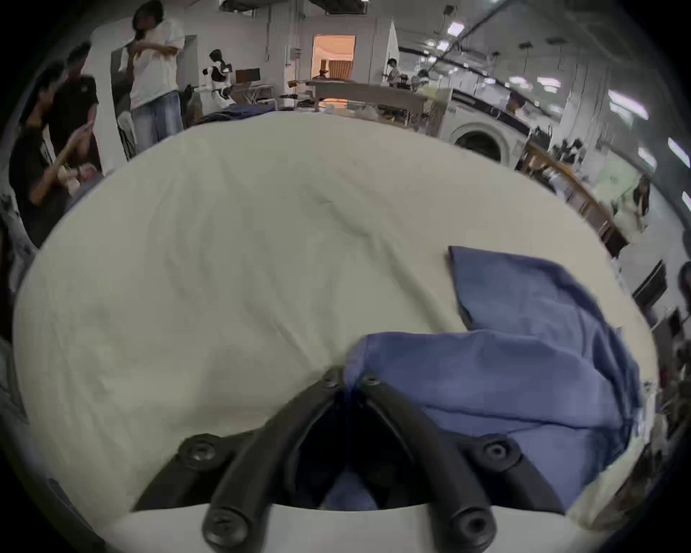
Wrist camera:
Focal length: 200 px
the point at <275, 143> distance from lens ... 32.8 centimetres
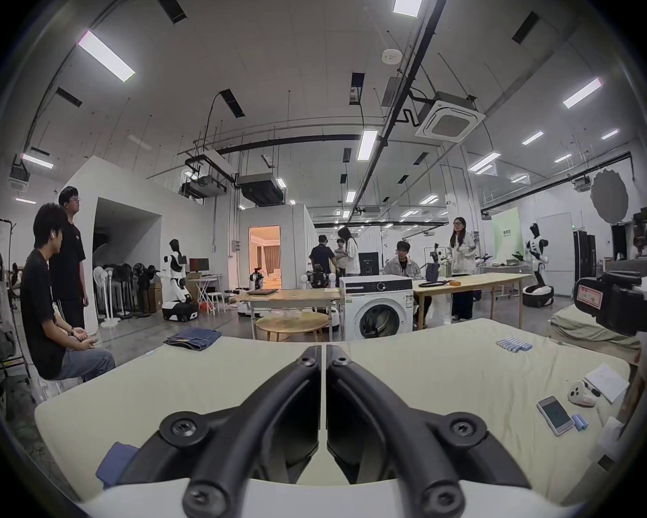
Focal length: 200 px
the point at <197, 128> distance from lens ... 445.6 centimetres
